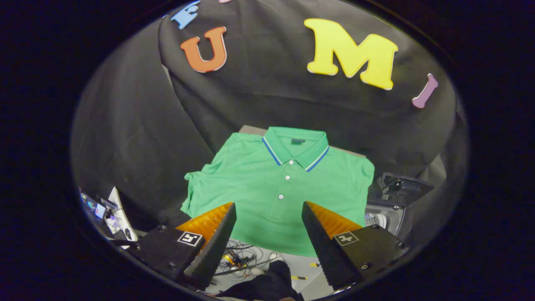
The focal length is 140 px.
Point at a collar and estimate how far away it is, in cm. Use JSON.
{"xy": [309, 158], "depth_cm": 29.0}
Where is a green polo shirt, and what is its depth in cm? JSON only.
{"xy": [276, 170], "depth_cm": 28.3}
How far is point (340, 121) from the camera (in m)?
0.622
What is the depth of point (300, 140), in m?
0.323
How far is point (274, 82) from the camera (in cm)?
53.2
